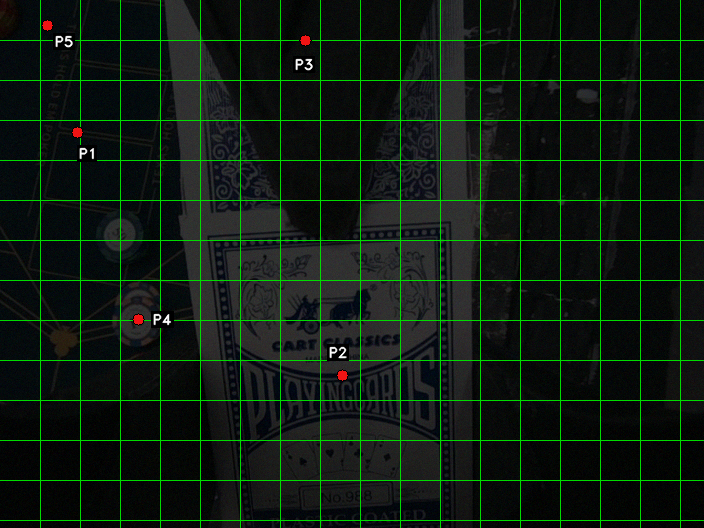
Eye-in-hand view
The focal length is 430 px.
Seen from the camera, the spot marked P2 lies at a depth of 10 cm.
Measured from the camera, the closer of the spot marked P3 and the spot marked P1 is the spot marked P3.
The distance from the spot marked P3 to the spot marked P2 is 7 cm.
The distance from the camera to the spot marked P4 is 34 cm.
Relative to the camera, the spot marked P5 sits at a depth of 38 cm.
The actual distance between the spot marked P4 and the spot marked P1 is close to 18 cm.
